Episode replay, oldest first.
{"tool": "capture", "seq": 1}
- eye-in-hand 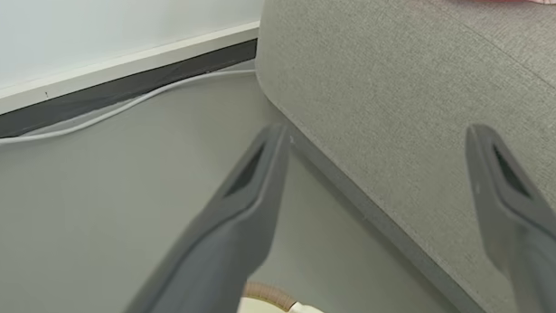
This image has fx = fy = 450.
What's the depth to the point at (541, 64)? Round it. 0.29 m
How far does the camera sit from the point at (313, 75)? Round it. 0.43 m
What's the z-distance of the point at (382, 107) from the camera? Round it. 0.37 m
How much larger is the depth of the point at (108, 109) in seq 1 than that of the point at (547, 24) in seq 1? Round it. 0.28 m
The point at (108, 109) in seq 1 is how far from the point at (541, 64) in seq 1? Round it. 0.49 m
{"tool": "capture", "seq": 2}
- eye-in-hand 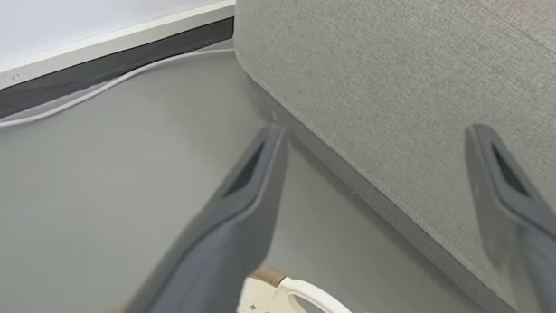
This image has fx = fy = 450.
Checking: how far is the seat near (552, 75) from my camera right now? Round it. 0.27 m
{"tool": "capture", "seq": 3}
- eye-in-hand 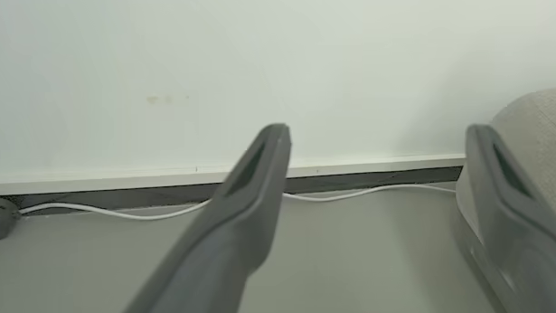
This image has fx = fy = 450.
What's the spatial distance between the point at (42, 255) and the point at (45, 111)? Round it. 0.19 m
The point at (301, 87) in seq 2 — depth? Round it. 0.43 m
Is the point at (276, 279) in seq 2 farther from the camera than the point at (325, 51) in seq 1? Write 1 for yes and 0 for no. 0
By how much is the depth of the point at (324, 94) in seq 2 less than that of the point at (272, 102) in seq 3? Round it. 0.23 m
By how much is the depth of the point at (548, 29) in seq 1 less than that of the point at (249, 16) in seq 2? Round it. 0.15 m
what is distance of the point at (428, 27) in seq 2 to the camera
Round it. 0.31 m
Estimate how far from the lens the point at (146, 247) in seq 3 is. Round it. 0.66 m
